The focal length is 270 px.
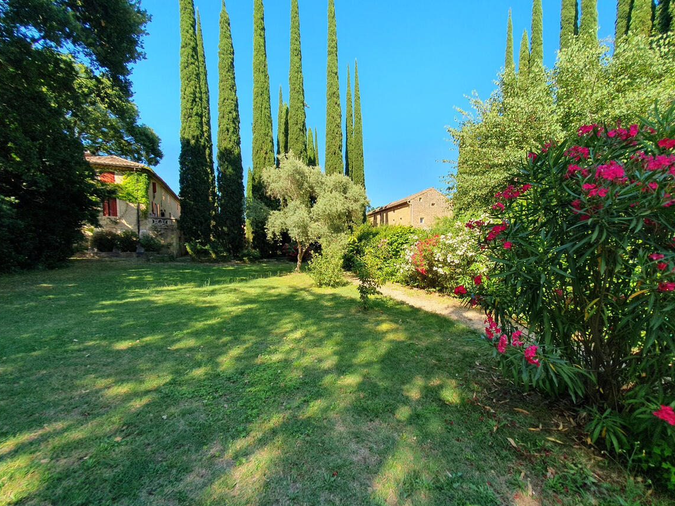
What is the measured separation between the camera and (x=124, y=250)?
1670cm

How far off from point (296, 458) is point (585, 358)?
2.52 m

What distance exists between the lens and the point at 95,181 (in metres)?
12.4

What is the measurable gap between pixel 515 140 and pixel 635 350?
1024cm

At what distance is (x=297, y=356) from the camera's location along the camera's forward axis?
375 cm

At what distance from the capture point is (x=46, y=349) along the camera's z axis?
3697mm

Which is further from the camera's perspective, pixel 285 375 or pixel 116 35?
pixel 116 35

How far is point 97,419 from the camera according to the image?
230 cm

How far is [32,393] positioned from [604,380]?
17.3 ft

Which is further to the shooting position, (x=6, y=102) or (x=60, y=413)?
(x=6, y=102)

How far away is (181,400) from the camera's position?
264cm

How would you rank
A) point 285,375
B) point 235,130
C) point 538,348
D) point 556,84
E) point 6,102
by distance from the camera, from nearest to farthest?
point 538,348 → point 285,375 → point 6,102 → point 556,84 → point 235,130

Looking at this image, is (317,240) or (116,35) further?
(317,240)

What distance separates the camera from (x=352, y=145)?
22185 millimetres

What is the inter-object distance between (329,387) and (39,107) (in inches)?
402

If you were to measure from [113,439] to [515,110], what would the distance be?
1314 cm

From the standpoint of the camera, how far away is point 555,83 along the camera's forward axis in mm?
10397

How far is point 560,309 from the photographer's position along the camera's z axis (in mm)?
2353

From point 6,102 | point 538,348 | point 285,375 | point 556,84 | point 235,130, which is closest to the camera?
point 538,348

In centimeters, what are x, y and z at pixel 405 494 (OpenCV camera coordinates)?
(42, 152, 169)

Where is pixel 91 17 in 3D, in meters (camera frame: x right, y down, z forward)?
(-6.43, -6.13, 7.06)

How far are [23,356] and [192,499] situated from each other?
12.1ft

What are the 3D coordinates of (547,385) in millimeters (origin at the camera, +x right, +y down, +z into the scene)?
(1718, 1087, 2236)
